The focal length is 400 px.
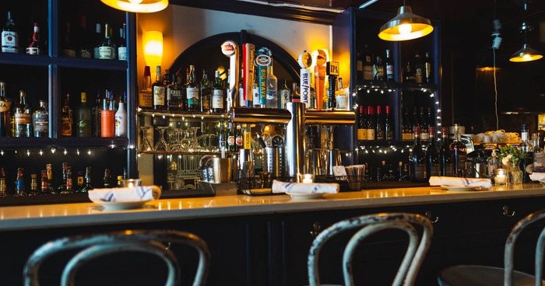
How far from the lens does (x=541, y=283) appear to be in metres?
1.28

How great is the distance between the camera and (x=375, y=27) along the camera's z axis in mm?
3971

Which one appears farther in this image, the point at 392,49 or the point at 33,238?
the point at 392,49

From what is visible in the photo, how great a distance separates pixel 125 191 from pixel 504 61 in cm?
463

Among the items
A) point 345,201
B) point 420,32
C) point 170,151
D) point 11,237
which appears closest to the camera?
point 11,237

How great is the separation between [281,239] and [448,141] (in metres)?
1.81

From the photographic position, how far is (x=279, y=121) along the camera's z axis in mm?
1856

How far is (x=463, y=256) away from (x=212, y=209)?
120 cm

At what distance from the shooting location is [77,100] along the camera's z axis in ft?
9.88

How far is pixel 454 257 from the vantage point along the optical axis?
5.82ft

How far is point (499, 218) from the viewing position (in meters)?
1.85

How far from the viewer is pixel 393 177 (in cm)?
393

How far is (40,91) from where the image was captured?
117 inches

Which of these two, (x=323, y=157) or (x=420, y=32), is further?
(x=420, y=32)

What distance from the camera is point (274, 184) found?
64.2 inches

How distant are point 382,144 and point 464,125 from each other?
4.33 feet

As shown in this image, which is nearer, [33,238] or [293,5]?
[33,238]

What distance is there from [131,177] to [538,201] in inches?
96.0

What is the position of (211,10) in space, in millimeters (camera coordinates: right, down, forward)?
(-533, -1159, 3524)

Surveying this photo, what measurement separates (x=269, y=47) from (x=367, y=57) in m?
0.93

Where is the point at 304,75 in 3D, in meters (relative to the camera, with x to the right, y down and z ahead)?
(0.16, -0.33, 2.00)

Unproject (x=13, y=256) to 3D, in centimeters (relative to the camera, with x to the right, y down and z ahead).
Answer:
(-75, 33, 117)

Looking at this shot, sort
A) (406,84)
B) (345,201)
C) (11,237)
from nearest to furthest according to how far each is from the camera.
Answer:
(11,237) → (345,201) → (406,84)
